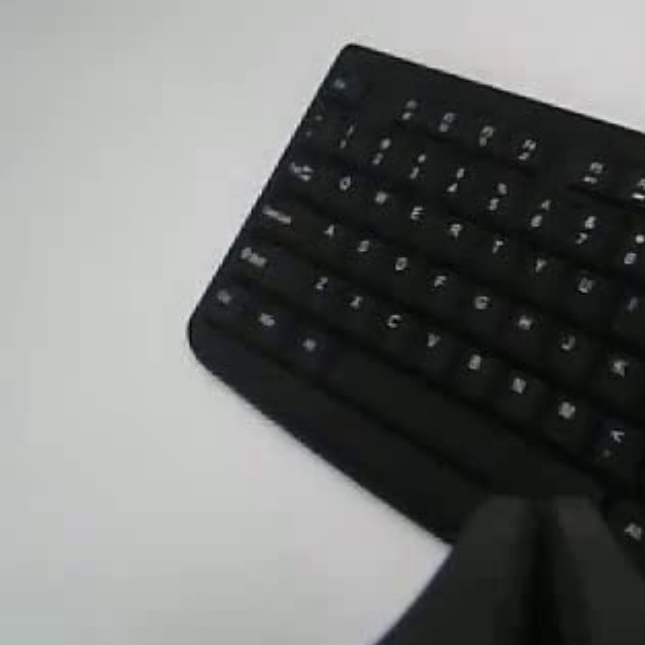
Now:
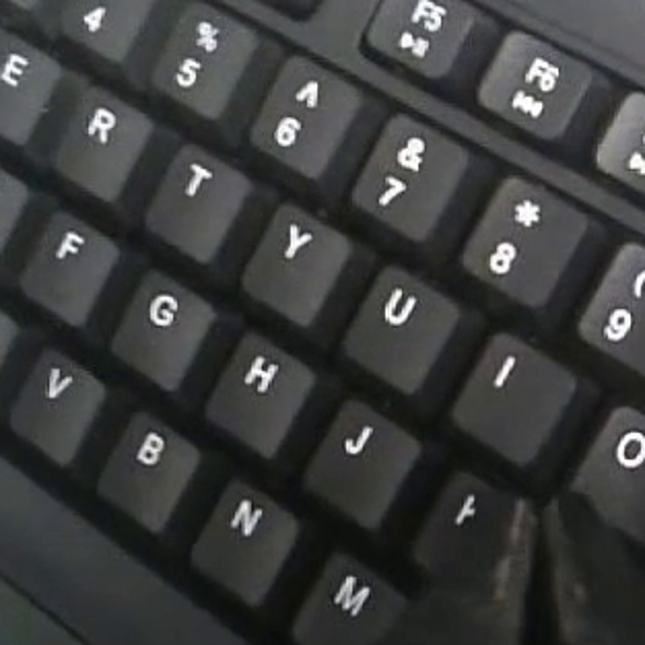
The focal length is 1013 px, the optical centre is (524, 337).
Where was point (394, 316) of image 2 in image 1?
[583, 289]
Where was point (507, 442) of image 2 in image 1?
[636, 333]
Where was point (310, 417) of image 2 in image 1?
[546, 337]
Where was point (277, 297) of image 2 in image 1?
[532, 290]
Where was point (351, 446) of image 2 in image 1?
[565, 346]
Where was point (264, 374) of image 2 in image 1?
[526, 322]
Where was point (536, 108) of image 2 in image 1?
[642, 197]
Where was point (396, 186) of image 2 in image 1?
[583, 236]
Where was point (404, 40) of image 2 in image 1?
[586, 178]
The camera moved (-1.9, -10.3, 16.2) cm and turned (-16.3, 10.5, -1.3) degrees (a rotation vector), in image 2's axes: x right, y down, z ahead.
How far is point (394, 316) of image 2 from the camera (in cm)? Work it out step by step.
Match in image 1: (583, 289)
Lens distortion: small
With the camera's turn undone = (583, 289) rotated by (16.3, -10.5, 1.3) degrees = (398, -15)
Parallax in y = -15 - 316 = -331 px
Pixels from centre = -15 - 337 = -352 px
Depth = (focal length * move down - pixels from centre * move ahead) / parallax = (1013 * (-10.3) - (-352) * 16.2) / (-331) = (-10433.9 - (-5702.4)) / (-331) = -4731.5 / (-331) = 14.3 cm
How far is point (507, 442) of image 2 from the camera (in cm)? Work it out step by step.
Match in image 1: (636, 333)
Lens distortion: small
With the camera's turn undone = (636, 333) rotated by (16.3, -10.5, 1.3) degrees = (453, 37)
Parallax in y = 37 - 442 = -405 px
Pixels from centre = 37 - 337 = -300 px
Depth = (focal length * move down - pixels from centre * move ahead) / parallax = (1013 * (-10.3) - (-300) * 16.2) / (-405) = (-10433.9 - (-4860)) / (-405) = -5573.9 / (-405) = 13.8 cm
